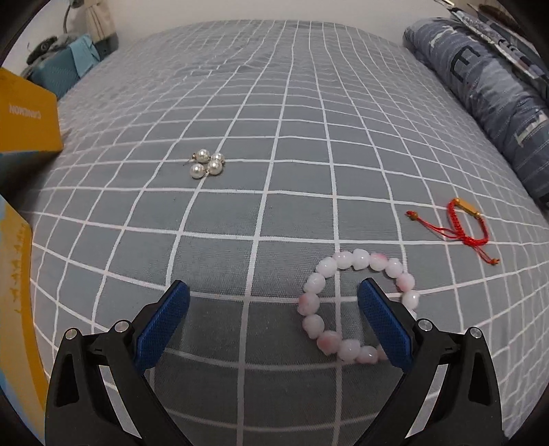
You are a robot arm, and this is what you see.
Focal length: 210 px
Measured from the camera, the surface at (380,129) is 21.4 centimeters away.
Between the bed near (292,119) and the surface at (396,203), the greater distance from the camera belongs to the bed near (292,119).
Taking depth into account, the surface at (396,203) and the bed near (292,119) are 13.9 centimeters apart.
